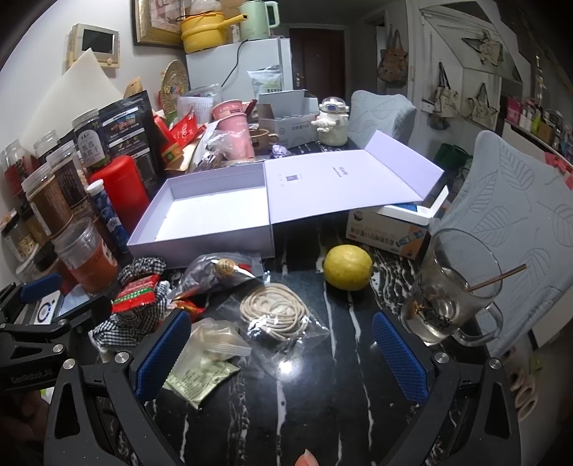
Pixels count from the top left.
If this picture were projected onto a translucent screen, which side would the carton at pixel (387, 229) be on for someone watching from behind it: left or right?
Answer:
left
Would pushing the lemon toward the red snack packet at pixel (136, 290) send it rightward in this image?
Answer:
no
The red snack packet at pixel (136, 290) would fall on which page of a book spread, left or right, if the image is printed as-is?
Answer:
left
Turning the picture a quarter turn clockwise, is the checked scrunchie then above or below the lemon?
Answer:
above
